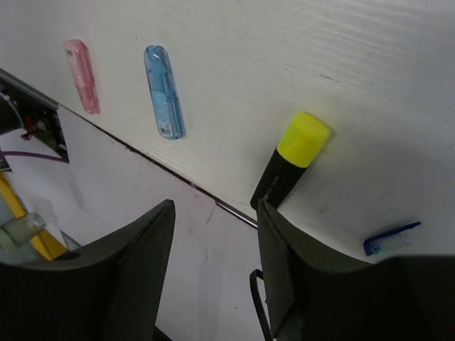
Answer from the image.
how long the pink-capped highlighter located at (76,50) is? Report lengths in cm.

About 8 cm

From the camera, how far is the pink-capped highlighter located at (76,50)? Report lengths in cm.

About 29 cm

